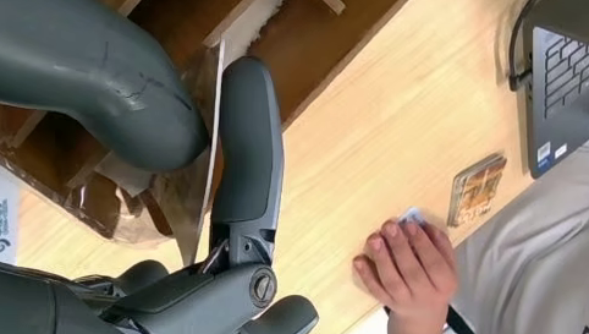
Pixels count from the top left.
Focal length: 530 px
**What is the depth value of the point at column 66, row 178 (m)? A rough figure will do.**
~0.17 m

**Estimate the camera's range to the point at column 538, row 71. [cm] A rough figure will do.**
~49 cm

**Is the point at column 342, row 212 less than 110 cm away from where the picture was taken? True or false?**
True

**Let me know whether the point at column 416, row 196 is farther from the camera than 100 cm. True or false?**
False

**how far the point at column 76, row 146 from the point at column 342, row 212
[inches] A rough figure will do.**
~13 in

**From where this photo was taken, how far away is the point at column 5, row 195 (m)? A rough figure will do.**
~0.26 m

